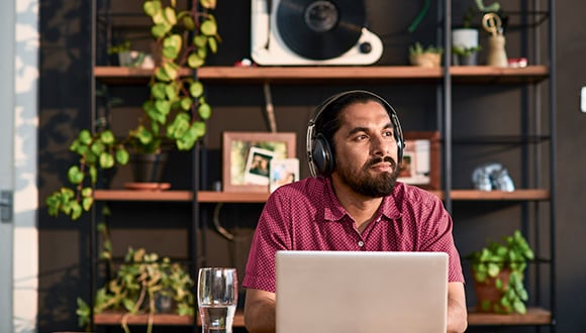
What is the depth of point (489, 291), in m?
3.78
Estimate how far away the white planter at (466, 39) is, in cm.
388.7
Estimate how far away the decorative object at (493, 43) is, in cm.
388.9
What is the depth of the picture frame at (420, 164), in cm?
390.8
